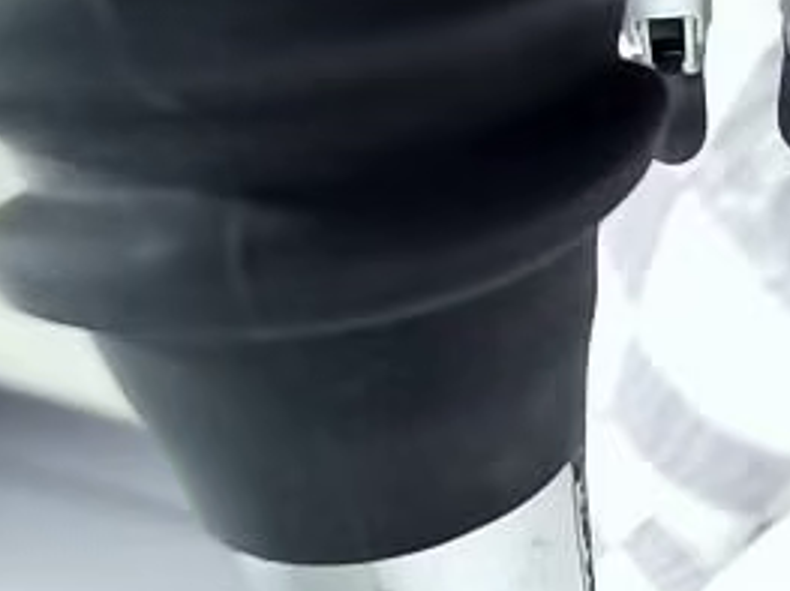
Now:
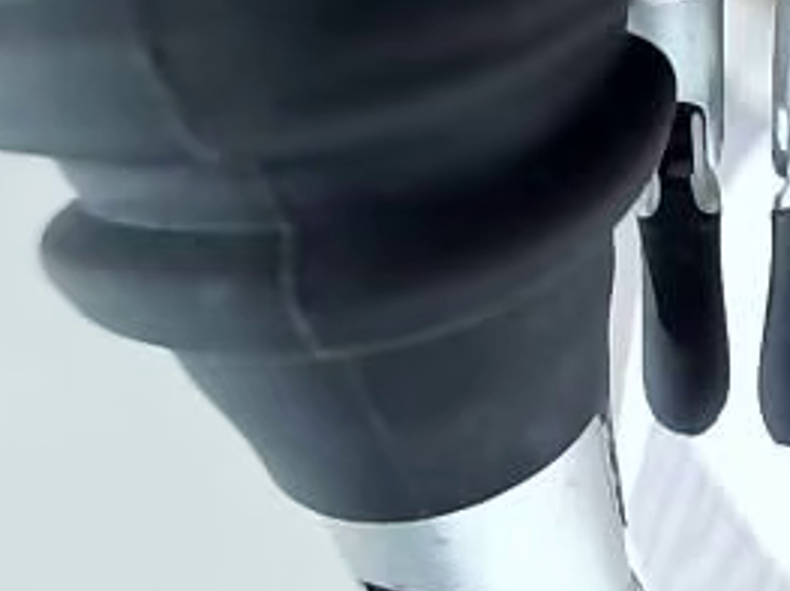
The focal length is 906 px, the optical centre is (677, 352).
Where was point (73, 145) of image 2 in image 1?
on the gripper
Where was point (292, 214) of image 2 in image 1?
on the gripper
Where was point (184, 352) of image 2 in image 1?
on the gripper
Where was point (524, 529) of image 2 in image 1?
on the gripper
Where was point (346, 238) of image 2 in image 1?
on the gripper
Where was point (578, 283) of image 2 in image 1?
on the gripper
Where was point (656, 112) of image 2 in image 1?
on the gripper
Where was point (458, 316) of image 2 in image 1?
on the gripper
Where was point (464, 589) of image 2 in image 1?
on the gripper
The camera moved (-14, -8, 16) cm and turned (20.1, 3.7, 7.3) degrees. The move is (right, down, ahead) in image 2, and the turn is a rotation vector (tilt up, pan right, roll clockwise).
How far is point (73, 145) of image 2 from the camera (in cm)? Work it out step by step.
Match in image 1: it moves with the camera, so can't triangulate
Depth by eye ≈ 5.2 cm
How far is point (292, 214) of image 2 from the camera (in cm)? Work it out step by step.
Match in image 1: it moves with the camera, so can't triangulate
Depth by eye ≈ 5.4 cm
